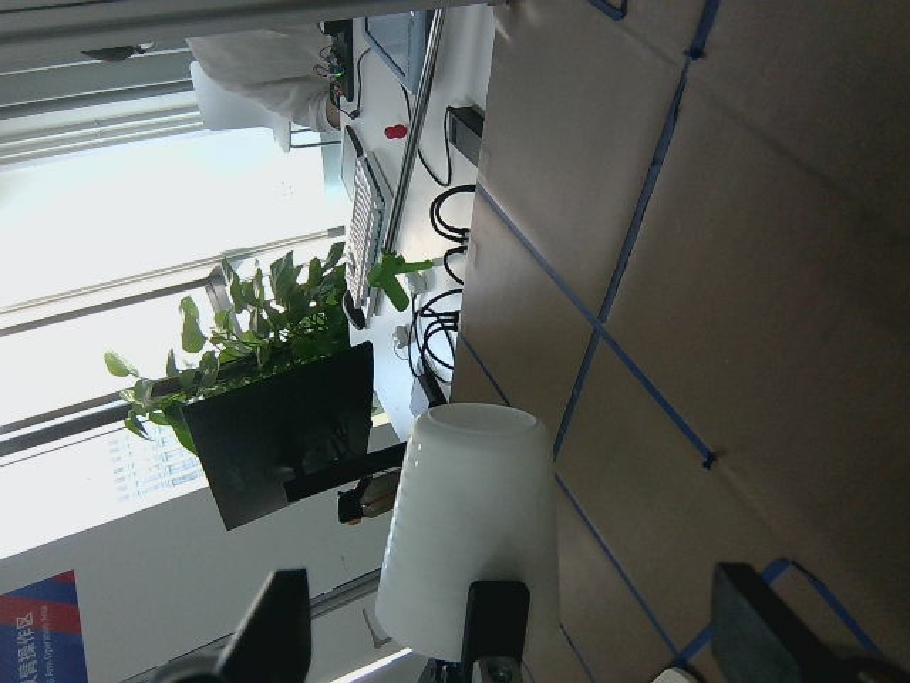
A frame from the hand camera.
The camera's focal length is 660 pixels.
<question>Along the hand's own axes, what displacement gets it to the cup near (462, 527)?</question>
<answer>left 1.0 centimeters; down 2.0 centimeters; forward 8.2 centimeters</answer>
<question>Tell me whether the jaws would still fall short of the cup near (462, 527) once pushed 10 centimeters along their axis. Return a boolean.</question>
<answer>false</answer>
